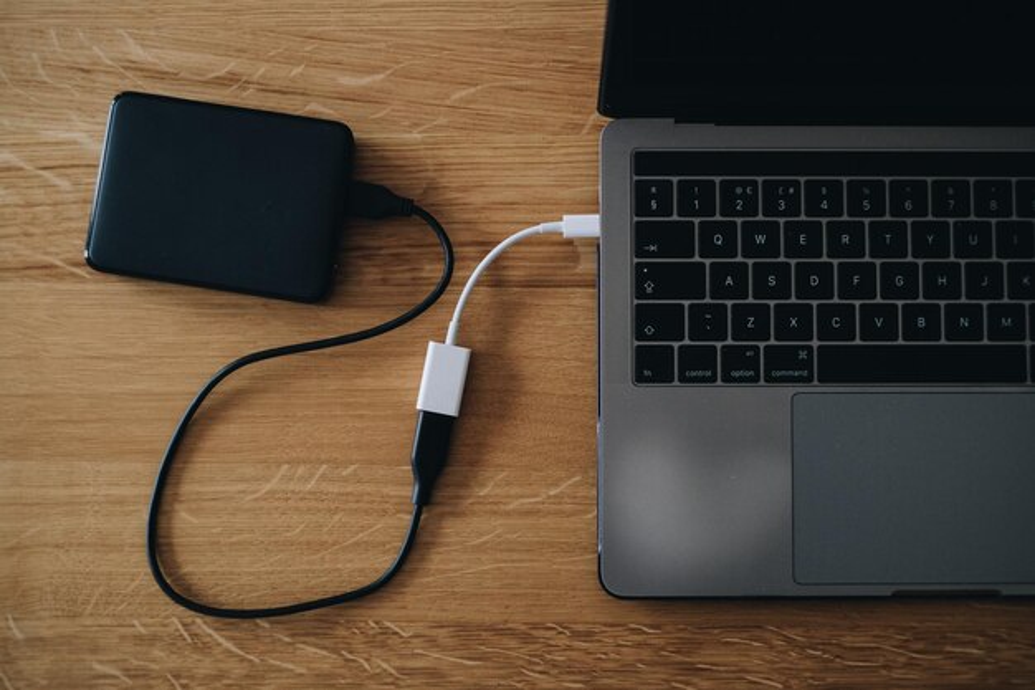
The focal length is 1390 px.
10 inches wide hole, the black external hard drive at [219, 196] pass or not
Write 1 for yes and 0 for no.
1
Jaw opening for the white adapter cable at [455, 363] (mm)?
19 millimetres
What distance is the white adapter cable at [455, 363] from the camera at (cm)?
64 centimetres
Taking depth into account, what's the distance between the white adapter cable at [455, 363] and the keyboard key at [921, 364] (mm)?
209 millimetres
